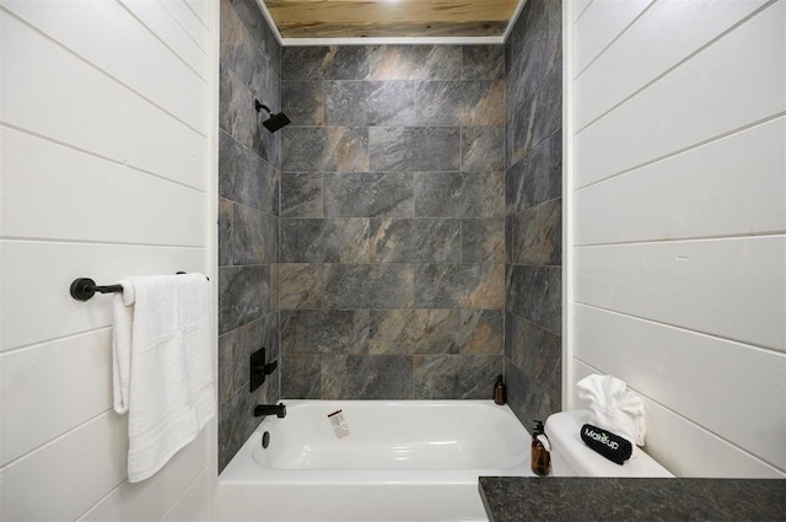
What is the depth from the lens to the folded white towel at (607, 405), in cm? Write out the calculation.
Opposite edges: (576, 388), (646, 421)
Real size across the line of sight ~ 20.2 cm
Size in the image = sqrt((646 - 576)**2 + (421 - 388)**2) = 77 px
Focal length ~ 340 px
Distance from the camera = focal length * real size / size in the image = 340 * 20.2 / 77 = 89.2 cm
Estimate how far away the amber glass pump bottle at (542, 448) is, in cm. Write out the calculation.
Opposite edges: (541, 421), (541, 476)
Real size across the line of sight ~ 23.0 cm
Size in the image = 476 - 421 = 55 px
Distance from the camera = focal length * real size / size in the image = 340 * 23.0 / 55 = 142.2 cm
